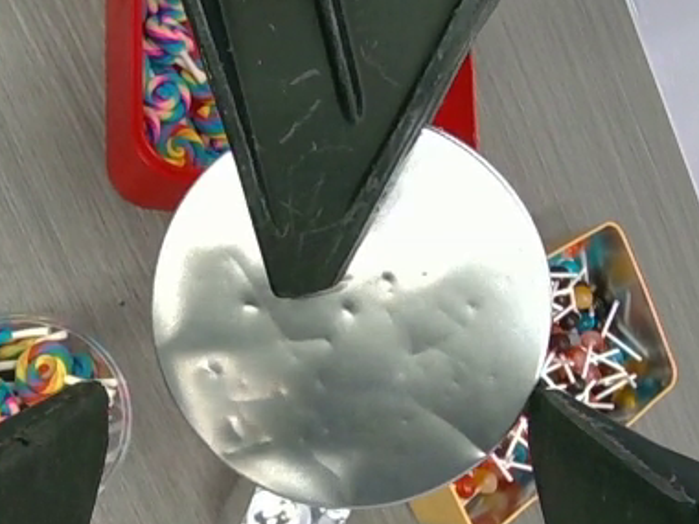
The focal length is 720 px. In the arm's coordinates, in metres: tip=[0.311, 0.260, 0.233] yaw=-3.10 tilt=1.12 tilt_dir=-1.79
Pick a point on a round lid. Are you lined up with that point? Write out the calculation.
Round lid: pixel (355, 394)
Where the gripper would land if lowered vertically: (314, 406)
Offset right in the image ≈ 0.006 m
Offset up in the image ≈ 0.003 m
Image right, in the arm's axes = (cos(yaw), sin(yaw)) = (cos(-3.10), sin(-3.10)) = (-0.999, -0.042)
Image up, in the arm's axes = (-sin(yaw), cos(yaw)) = (0.042, -0.999)
Move = offset right * image right + offset up * image up = 0.006 * (-0.999, -0.042) + 0.003 * (0.042, -0.999) = (-0.006, -0.003) m
New position = tip + move = (0.311, 0.260) + (-0.006, -0.003) = (0.305, 0.257) m
Distance to move = sqrt((-0.006)^2 + (-0.003)^2) = 0.007 m
Lined up (within 0.02 m)? 0.007 < 0.02, so yes
